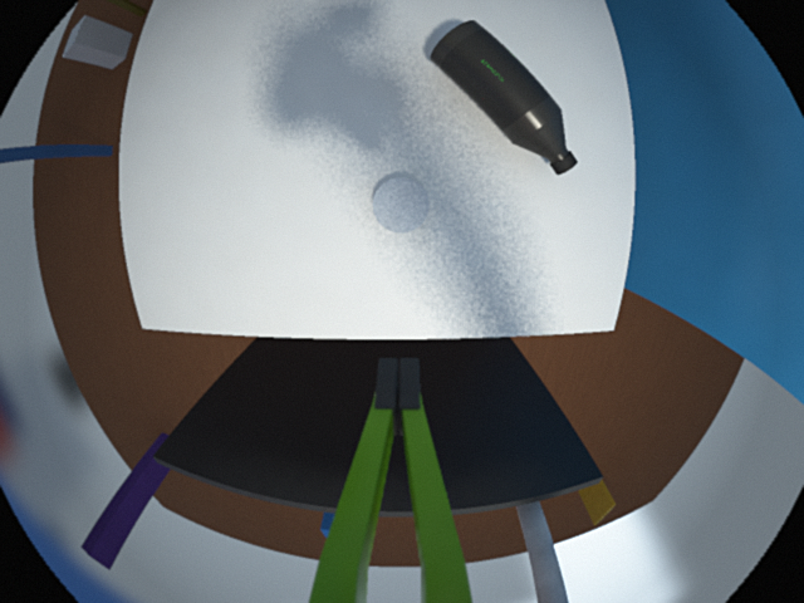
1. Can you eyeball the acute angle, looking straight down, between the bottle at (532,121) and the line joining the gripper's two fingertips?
47 degrees
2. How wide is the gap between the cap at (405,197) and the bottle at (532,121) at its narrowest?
10.6 centimetres
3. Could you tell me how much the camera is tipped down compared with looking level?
70 degrees
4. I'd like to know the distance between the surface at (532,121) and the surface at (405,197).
15.1 centimetres
